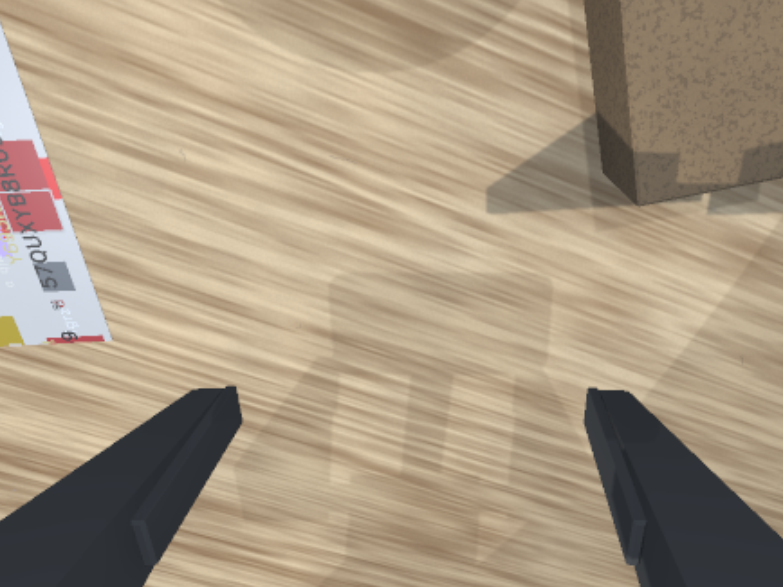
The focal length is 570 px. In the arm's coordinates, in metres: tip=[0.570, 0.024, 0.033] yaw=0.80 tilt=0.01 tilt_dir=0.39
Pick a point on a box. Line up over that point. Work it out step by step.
Box: at (720, 20)
Going straight down, the gripper lands at: (437, 235)
Offset right in the picture ≈ 0.067 m
Offset up in the picture ≈ 0.067 m
Picture right, in the arm's axes = (cos(yaw), sin(yaw)) = (cos(0.80), sin(0.80)) = (0.697, 0.717)
Picture up, in the arm's axes = (-sin(yaw), cos(yaw)) = (-0.717, 0.697)
Move = offset right × picture right + offset up × picture up = 0.067 × (0.697, 0.717) + 0.067 × (-0.717, 0.697) = (-0.001, 0.095) m
New position = tip + move = (0.570, 0.024) + (-0.001, 0.095) = (0.569, 0.119) m
Length of the move = √((-0.001)² + 0.095²) = 0.095 m
Already lined up (within 0.02 m)? 0.095 ≥ 0.02, so no
